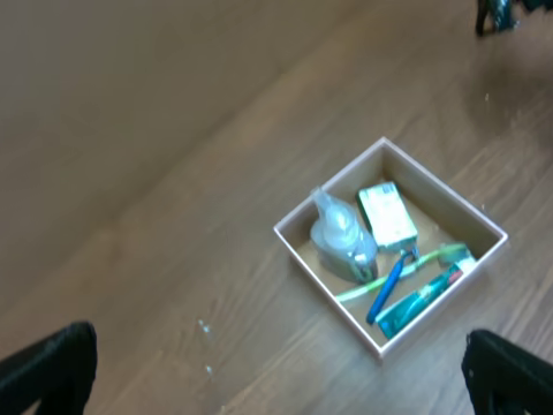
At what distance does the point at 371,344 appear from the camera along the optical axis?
0.40 m

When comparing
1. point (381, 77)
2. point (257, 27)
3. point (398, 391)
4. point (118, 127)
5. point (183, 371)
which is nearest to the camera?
point (398, 391)

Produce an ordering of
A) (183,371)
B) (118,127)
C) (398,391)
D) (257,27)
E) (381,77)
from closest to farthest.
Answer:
(398,391)
(183,371)
(118,127)
(257,27)
(381,77)

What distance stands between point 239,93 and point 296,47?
0.14m

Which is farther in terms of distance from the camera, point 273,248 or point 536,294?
point 273,248

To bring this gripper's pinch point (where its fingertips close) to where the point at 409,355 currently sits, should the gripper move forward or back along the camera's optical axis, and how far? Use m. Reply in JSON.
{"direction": "forward", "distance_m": 0.362}

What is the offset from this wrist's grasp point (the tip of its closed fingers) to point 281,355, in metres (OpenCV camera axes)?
(0.006, 0.163, 0.401)

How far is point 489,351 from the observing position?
0.271ft

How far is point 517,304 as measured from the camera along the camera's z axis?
0.45 metres

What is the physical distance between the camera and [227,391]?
0.49 m

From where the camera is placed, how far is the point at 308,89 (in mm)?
686

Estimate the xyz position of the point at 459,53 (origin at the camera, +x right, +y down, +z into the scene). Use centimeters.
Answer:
(31.6, -26.6, 63.7)

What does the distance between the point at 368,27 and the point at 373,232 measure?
0.44m

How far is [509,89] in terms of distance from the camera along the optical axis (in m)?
0.58

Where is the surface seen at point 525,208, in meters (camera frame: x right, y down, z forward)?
(0.340, 0.001, 0.500)

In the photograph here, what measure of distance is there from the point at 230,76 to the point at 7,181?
366mm

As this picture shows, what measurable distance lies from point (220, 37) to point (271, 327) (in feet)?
1.44

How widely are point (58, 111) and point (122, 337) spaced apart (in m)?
0.33

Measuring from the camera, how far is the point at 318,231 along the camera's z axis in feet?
1.44

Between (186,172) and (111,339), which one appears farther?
(186,172)

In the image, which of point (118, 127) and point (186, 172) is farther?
point (186, 172)

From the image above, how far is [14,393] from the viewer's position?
6.8 cm

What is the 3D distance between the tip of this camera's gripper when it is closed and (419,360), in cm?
42.6

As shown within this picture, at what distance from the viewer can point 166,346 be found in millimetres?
542

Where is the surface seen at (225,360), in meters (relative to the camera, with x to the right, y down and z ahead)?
(-0.070, 0.209, 0.512)

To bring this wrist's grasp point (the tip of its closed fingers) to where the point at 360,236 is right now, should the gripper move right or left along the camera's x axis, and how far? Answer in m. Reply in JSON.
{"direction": "right", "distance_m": 0.093}

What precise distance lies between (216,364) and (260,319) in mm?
85
